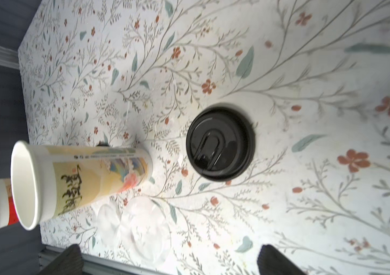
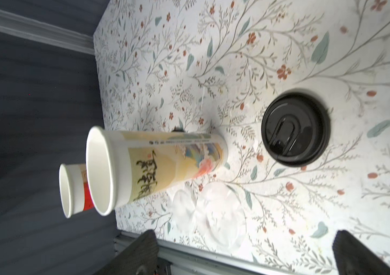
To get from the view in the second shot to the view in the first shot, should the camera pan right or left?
right
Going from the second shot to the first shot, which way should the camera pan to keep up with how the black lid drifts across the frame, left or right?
left
